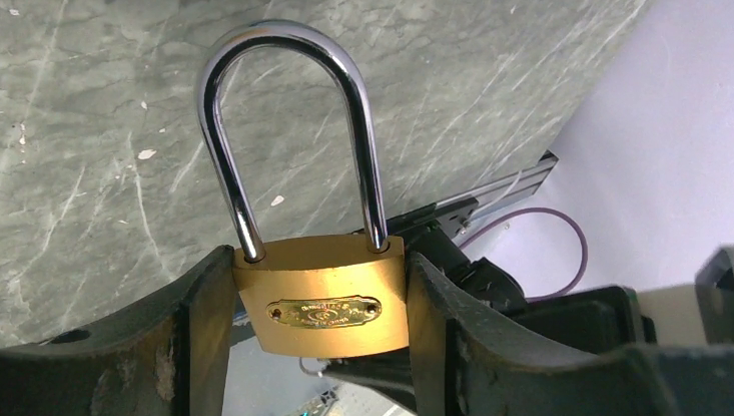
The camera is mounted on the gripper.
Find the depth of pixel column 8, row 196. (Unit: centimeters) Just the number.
18.1
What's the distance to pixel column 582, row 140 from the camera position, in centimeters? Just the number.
61.7
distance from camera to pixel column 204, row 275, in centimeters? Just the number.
11.0
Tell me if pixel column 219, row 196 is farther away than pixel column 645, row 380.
yep
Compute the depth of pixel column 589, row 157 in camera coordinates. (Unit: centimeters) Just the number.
61.7
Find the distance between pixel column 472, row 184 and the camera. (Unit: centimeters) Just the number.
51.7
